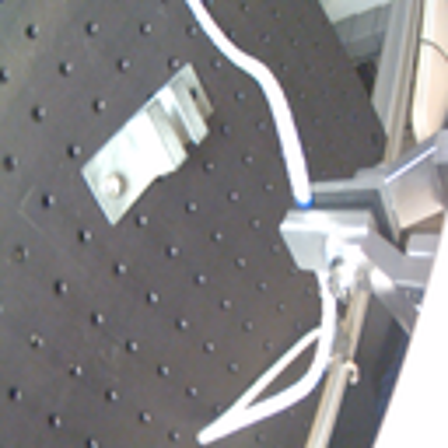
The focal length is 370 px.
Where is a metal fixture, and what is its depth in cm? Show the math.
Location: (152, 145)
Opposite edges: (95, 202), (204, 93)
Span in the image = √((204 - 95)² + (202 - 93)²) = 154 px
Actual span ≈ 8.9 cm
Distance = focal length · actual span / span in the image = 370 · 8.9 / 154 = 21.4 cm
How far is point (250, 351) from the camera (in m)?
0.26
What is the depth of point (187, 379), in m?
0.23
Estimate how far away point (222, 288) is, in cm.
24.5
